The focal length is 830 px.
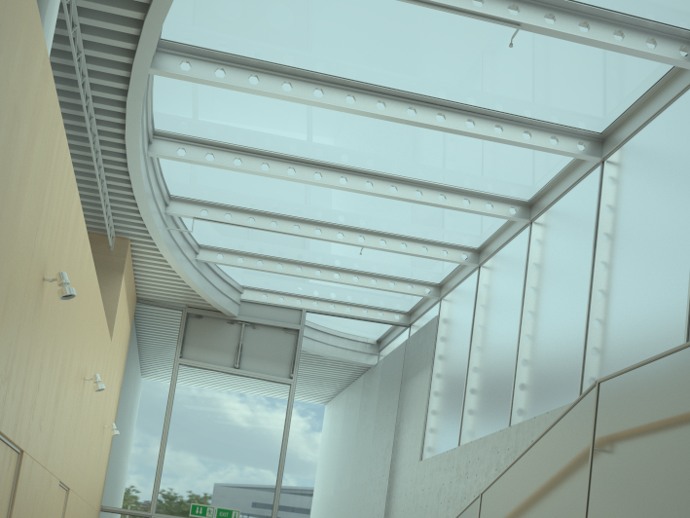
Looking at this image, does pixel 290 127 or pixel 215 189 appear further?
pixel 215 189

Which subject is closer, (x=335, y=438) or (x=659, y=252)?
(x=659, y=252)

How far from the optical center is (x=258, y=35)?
25.8ft

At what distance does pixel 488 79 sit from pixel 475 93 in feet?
0.88

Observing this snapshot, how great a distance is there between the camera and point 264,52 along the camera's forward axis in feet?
26.5

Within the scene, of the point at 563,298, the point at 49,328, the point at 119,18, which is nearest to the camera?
the point at 49,328

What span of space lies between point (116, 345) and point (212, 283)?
2.36m

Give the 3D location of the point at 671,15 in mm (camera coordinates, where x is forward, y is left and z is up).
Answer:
(7098, -2565, 1845)

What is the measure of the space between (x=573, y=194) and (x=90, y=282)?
5135 millimetres

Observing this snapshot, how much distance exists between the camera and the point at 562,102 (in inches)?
330

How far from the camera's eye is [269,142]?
969 cm

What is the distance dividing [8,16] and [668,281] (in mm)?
5170

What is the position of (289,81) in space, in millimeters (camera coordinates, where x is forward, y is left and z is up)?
(8357, 499, 1562)

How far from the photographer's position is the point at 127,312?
12.8 m

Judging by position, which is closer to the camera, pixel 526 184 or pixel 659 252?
pixel 659 252

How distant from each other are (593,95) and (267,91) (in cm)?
301

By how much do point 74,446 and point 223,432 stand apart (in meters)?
5.40

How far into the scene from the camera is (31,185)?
16.7 feet

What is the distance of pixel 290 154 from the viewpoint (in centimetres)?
990

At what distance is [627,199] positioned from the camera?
26.6ft

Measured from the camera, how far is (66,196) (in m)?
6.30

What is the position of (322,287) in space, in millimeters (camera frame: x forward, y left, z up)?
(14338, 376, -499)

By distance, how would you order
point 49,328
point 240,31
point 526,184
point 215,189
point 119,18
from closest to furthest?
1. point 49,328
2. point 119,18
3. point 240,31
4. point 526,184
5. point 215,189
